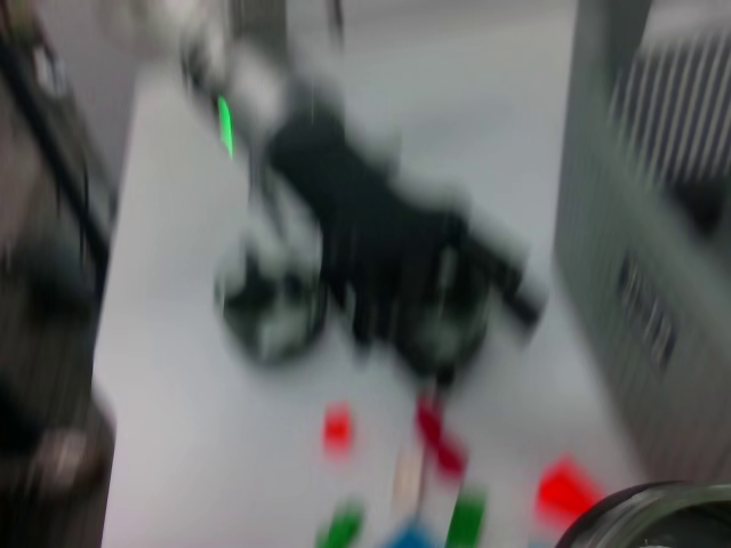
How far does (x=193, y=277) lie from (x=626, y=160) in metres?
0.34

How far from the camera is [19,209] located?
194.2 centimetres

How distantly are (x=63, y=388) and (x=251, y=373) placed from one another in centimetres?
115.3

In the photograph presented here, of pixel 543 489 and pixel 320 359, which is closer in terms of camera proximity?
pixel 543 489

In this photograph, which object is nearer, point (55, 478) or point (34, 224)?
point (55, 478)

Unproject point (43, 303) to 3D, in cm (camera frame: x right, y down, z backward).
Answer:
(-77.7, 5.9, -165.3)

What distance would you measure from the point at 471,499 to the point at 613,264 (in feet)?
0.50

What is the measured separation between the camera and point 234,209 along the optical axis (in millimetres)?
597

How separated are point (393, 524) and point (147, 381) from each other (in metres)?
0.20

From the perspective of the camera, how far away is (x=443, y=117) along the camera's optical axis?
2.128 ft

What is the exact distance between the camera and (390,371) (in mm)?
465

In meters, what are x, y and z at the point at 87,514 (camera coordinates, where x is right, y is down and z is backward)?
(-0.515, 0.428, -1.264)

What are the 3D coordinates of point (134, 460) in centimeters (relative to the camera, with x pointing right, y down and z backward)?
(-15.2, 11.6, -44.4)

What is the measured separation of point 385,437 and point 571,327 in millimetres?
148

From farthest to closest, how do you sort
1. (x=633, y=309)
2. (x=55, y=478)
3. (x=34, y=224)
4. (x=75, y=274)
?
(x=34, y=224), (x=75, y=274), (x=55, y=478), (x=633, y=309)

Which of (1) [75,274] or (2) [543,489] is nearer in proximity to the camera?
(2) [543,489]

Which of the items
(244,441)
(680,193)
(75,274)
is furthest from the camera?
(75,274)

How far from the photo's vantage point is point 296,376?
472mm

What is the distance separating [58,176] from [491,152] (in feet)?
3.54

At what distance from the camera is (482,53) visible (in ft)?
2.34

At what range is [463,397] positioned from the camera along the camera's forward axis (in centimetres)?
44.6

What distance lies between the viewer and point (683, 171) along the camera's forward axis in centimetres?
53.8

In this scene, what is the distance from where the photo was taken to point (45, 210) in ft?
6.31
